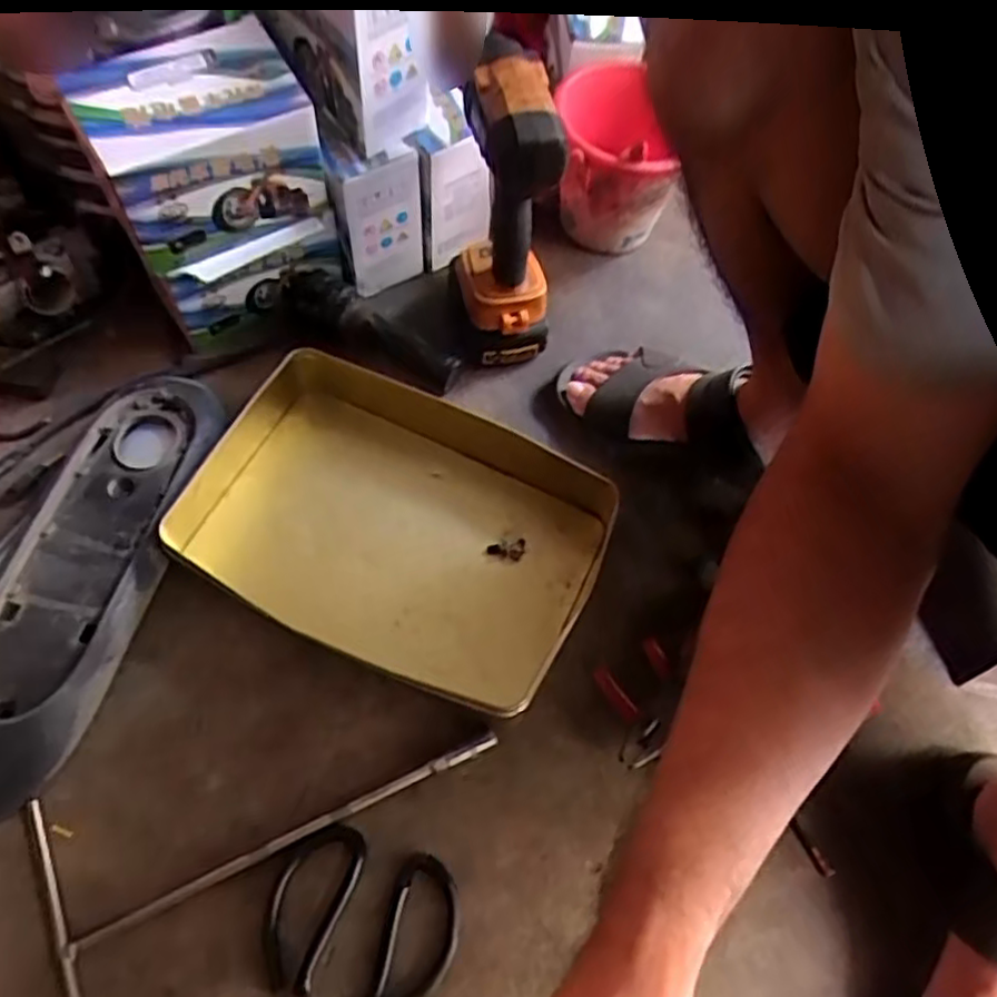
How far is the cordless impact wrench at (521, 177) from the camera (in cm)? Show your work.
Edge pixels: (516, 40), (493, 366)
Physical span parallel to the image plane ≈ 27.1 cm
Span in pixels = √((516 − 493)² + (366 − 40)²) = 327 px
Focal length ≈ 770 px
Depth = focal length × physical span ÷ span in pixels = 770 × 27.1 ÷ 327 = 63.8 cm
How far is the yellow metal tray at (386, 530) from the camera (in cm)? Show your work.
Edge pixels: (219, 439), (578, 620)
Physical span parallel to the image plane ≈ 31.7 cm
Span in pixels = √((578 − 219)² + (620 − 439)²) = 402 px
Depth = focal length × physical span ÷ span in pixels = 770 × 31.7 ÷ 402 = 60.7 cm
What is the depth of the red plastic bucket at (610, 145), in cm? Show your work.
Edge pixels: (613, 59), (622, 254)
Physical span parallel to the image plane ≈ 19.0 cm
Span in pixels = √((622 − 613)² + (254 − 59)²) = 195 px
Depth = focal length × physical span ÷ span in pixels = 770 × 19.0 ÷ 195 = 75.0 cm
